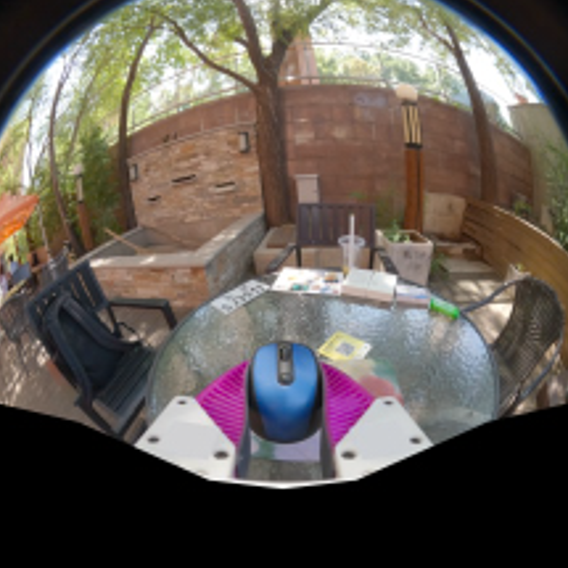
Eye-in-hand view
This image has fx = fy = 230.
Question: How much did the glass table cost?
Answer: I can't tell the table's price from the photo.

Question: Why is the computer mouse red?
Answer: It isn't red; it's blue and black.

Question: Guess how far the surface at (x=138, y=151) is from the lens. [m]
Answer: 3.25m.

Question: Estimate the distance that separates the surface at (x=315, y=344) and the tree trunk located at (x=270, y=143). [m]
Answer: 3.10m.

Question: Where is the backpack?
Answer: The backpack is on the chair at the left.

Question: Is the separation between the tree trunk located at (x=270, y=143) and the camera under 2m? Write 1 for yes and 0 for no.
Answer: 0

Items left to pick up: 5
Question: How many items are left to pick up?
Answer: There are 5 items left to pick up.

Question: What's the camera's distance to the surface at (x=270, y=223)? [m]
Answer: 3.36m.

